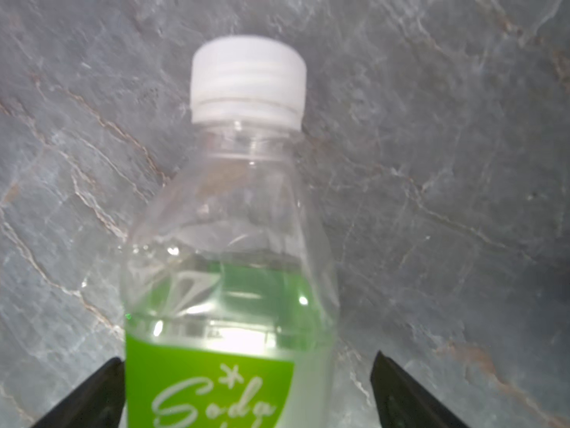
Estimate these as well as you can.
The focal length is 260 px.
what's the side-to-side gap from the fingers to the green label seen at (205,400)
0.9 cm left
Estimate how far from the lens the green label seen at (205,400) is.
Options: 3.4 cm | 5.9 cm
5.9 cm
